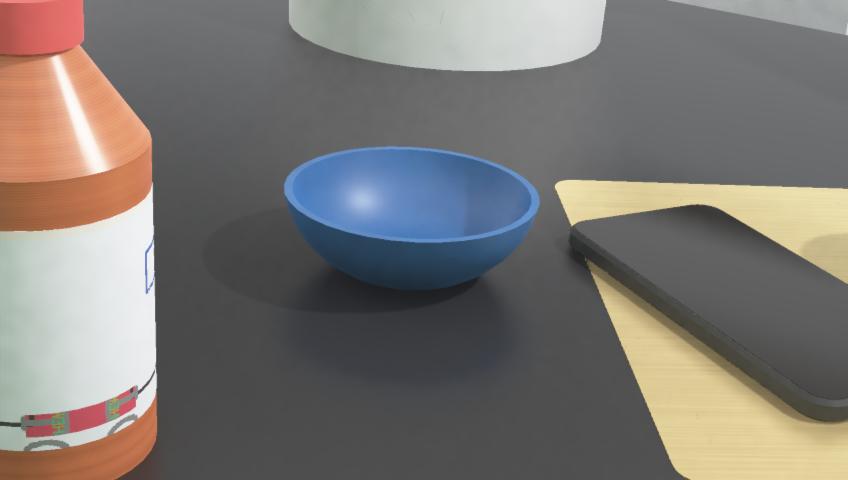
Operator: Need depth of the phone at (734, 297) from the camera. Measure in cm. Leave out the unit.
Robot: 49.7
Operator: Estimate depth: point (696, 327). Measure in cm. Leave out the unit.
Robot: 48.0
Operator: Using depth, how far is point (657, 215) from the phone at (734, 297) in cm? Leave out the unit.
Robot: 7.6
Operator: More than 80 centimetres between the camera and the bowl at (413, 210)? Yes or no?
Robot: No.
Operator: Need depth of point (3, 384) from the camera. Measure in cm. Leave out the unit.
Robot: 35.8
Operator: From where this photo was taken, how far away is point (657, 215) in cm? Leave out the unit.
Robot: 56.5
